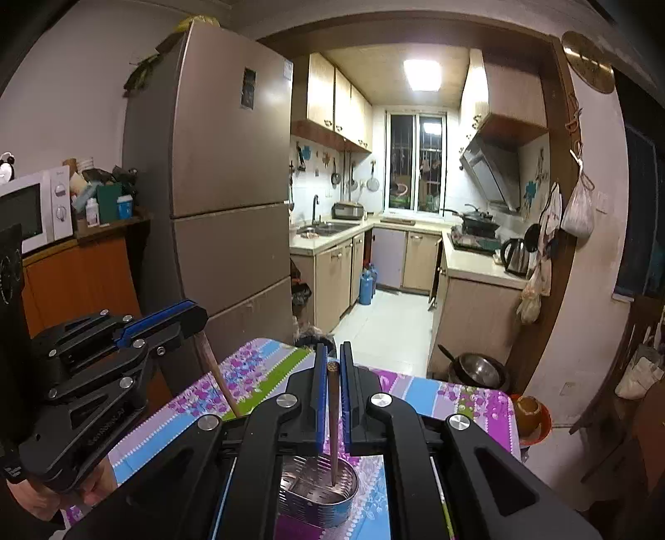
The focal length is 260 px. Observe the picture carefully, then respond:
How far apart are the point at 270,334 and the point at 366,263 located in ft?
6.154

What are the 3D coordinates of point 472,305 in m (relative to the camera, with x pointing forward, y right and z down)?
(1.288, 0.790, 0.131)

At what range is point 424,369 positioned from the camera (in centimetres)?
168.3

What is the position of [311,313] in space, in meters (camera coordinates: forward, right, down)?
(1.748, -0.143, 0.214)

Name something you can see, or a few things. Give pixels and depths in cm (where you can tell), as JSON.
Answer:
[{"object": "floral striped cloth", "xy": [249, 374], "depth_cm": 61.7}, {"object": "microwave", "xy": [29, 207]}, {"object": "fridge", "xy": [224, 199], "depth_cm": 77.9}]

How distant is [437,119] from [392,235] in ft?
5.299

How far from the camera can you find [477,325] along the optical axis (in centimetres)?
131.3

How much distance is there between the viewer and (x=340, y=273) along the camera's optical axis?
6.753 ft

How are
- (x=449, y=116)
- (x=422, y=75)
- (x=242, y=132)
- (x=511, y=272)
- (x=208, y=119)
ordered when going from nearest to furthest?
(x=208, y=119), (x=242, y=132), (x=511, y=272), (x=422, y=75), (x=449, y=116)

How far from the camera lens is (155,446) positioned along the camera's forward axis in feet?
1.144

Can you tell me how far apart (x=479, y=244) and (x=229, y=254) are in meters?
1.673

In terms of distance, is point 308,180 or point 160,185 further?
point 308,180

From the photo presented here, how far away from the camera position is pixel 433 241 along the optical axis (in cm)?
252.8

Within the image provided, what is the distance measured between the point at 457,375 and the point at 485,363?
0.221 m

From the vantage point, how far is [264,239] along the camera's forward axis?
1.000 metres

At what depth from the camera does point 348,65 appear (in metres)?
1.630

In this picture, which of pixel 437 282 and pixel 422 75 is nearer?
pixel 422 75

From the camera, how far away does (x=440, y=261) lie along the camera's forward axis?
234.1 centimetres
